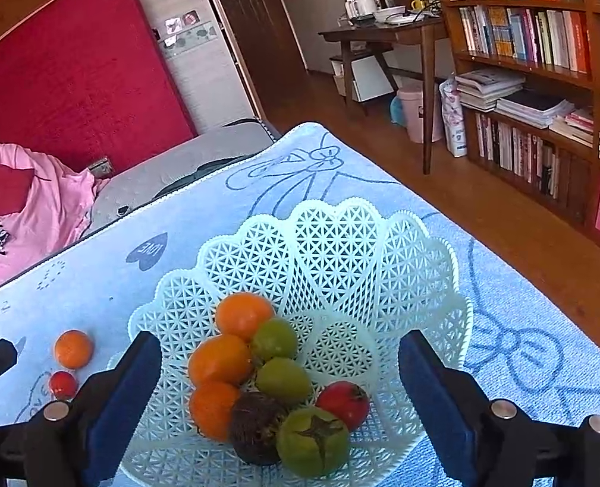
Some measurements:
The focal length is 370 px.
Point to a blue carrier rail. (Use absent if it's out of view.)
absent

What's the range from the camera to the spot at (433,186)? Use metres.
1.68 meters

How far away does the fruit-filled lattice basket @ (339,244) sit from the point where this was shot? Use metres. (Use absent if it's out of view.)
0.26 meters

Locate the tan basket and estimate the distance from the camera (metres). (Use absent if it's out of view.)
absent

